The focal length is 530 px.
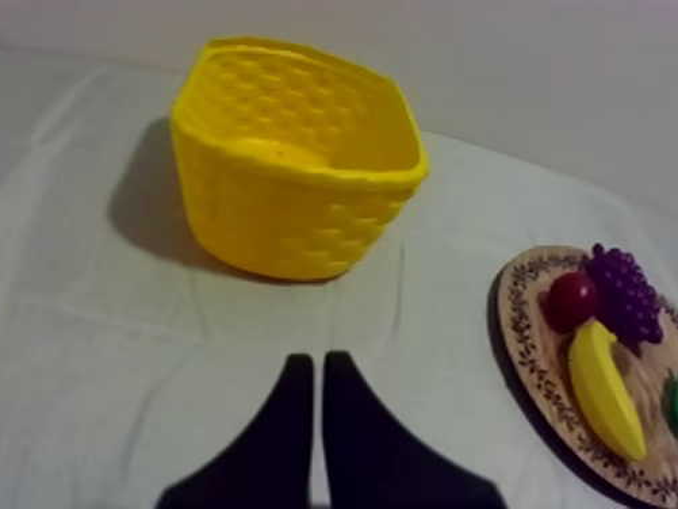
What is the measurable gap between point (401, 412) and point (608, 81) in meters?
0.59

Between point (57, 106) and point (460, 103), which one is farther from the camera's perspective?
point (460, 103)

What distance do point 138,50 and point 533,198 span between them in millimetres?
556

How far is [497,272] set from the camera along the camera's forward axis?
50.8 cm

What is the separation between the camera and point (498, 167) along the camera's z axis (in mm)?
698

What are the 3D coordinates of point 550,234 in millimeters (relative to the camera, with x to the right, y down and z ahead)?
(258, -24, 604)

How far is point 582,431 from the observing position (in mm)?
362

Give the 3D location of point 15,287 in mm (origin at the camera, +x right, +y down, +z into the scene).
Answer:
(-229, 23, 321)

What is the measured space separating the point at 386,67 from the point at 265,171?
397 millimetres

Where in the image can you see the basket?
(291, 155)

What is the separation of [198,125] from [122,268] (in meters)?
0.15

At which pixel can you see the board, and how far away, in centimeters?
[527, 353], 41.2 centimeters

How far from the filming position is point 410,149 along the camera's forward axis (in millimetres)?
402

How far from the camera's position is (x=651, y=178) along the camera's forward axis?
75.8cm

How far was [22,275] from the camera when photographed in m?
0.33

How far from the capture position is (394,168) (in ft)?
1.38

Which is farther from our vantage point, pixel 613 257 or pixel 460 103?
pixel 460 103

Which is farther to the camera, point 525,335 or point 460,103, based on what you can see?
point 460,103

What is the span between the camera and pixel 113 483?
246 millimetres
